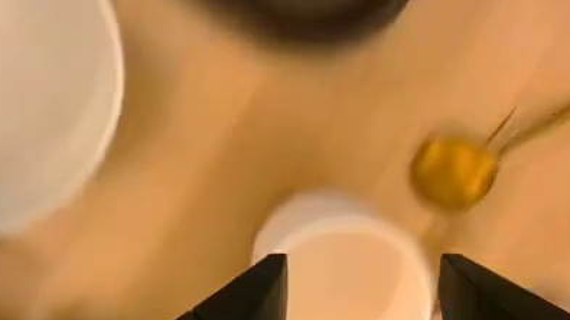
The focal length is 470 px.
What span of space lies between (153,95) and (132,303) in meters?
0.128

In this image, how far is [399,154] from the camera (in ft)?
0.979

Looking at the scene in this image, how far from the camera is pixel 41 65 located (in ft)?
0.880

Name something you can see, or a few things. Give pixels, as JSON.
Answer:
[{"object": "cup", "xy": [345, 309]}]

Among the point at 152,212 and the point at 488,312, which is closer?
the point at 488,312

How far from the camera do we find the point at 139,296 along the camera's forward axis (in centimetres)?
28.8

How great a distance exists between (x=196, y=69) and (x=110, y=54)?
72 millimetres

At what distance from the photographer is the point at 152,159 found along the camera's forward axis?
0.281 m

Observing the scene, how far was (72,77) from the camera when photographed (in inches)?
10.68

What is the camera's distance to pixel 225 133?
284mm

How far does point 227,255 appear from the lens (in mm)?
292

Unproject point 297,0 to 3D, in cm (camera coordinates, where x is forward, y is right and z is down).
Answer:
(28.0, 0.8, -9.2)

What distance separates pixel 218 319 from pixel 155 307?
9.47 inches

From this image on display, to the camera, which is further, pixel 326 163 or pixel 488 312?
pixel 326 163

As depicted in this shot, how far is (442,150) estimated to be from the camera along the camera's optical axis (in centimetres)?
29.5

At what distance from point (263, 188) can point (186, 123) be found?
6.0cm

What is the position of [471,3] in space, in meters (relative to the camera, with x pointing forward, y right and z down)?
(0.293, 0.116, -0.097)
